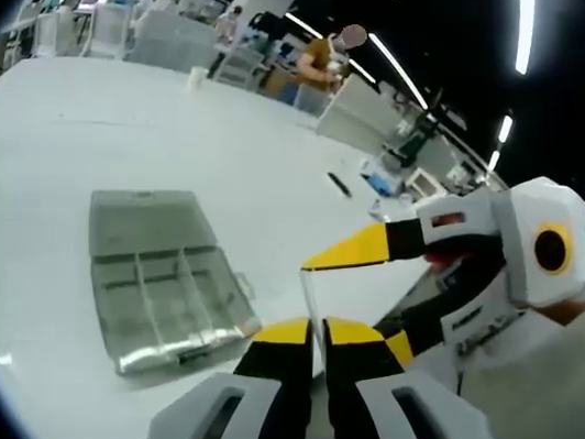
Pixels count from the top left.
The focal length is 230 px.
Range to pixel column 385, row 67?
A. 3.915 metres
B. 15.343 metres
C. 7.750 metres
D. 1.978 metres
A
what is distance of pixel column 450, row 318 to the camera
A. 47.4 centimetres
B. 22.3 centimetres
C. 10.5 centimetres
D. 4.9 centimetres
C
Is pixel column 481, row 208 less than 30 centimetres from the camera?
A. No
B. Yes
B
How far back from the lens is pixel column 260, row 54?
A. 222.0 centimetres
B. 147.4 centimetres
A
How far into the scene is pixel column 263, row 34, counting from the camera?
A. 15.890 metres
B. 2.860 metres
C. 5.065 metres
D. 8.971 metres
B
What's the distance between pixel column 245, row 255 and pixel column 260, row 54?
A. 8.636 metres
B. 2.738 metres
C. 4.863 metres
B
